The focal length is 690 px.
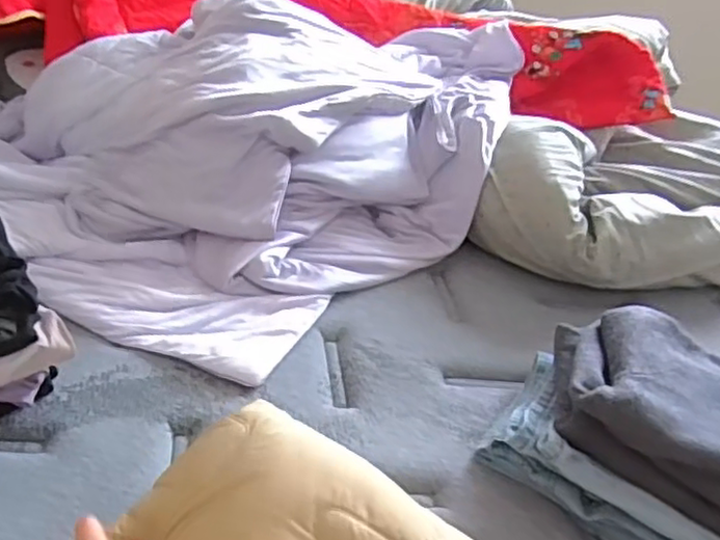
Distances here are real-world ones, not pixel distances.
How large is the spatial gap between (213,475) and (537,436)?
29.7cm

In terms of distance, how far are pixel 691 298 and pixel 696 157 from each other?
36.3 centimetres

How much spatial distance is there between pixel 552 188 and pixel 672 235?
16.4cm

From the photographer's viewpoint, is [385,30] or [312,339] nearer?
[312,339]

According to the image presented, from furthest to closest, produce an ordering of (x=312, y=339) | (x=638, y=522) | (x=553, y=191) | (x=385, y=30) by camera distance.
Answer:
(x=385, y=30)
(x=553, y=191)
(x=312, y=339)
(x=638, y=522)

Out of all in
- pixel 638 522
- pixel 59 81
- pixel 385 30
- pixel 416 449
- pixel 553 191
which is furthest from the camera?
pixel 385 30

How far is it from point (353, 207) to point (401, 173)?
0.087 meters

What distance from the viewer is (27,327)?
622 millimetres

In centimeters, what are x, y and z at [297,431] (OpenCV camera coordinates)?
(-5.0, 12.7, 53.6)

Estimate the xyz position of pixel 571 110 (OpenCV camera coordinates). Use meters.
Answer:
(0.370, -0.283, 1.289)

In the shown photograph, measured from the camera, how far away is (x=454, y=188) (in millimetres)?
1036

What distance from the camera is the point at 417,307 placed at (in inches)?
36.25

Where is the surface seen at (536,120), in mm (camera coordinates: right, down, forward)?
(269, -231, 1117)

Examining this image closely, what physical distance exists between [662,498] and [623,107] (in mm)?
854

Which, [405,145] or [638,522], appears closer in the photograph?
[638,522]

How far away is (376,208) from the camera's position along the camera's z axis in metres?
1.052

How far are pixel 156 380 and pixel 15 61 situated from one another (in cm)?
75.2

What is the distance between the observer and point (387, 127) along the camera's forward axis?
1.060 m

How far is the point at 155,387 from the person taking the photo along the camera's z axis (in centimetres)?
72.3

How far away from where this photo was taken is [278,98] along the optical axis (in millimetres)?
950

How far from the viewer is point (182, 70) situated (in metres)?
1.013

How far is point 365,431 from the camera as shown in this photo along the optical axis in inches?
27.94

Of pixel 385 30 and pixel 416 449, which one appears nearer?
pixel 416 449
